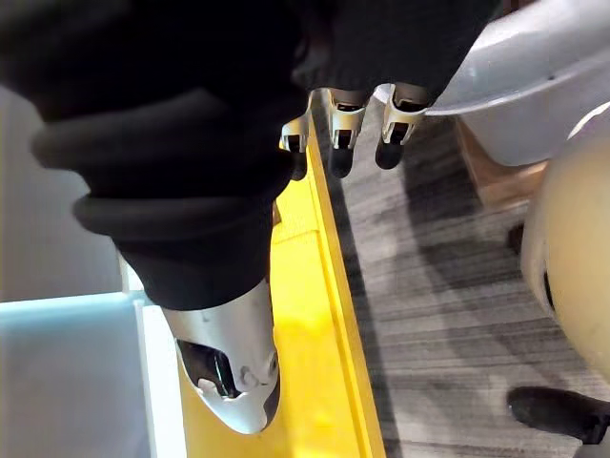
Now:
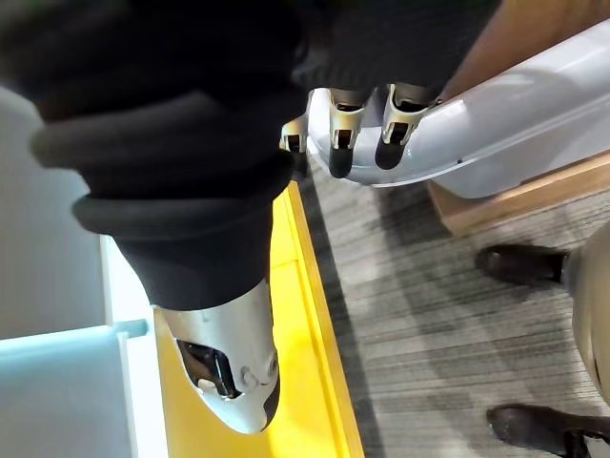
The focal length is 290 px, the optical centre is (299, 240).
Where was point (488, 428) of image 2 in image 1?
[507, 410]
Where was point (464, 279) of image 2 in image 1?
[492, 257]
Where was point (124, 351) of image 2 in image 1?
[140, 319]
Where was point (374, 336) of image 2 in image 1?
[391, 313]
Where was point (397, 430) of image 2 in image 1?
[411, 407]
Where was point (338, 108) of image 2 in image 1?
on the gripper
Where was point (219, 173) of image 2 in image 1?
on the gripper
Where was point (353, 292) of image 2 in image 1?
[371, 268]
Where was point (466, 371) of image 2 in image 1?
[488, 352]
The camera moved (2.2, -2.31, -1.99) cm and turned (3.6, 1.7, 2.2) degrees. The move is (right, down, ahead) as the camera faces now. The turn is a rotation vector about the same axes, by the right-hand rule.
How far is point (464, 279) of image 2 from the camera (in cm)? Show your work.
In image 1: (492, 257)
Lens distortion: small
Corrected for the turn = (492, 257) rotated by (-3.6, -1.7, -2.2) degrees = (482, 268)
Disparity in x = 482 − 464 = 18 px
Pixels from centre = 482 − 299 = 183 px
Depth = (focal length × move right − pixels from centre × move ahead) ÷ disparity = (290 × 2.2 − 183 × (-1.99)) ÷ 18 = (638 − (-364.17)) ÷ 18 = 1002.17 ÷ 18 = 55.7 cm
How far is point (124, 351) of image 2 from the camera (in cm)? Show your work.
In image 1: (140, 319)
Lens distortion: small
Corrected for the turn = (140, 319) rotated by (-3.6, -1.7, -2.2) degrees = (129, 347)
Disparity in x = 129 − 124 = 5 px, too small to triangulate
Estimated depth ≈ 100.0 cm
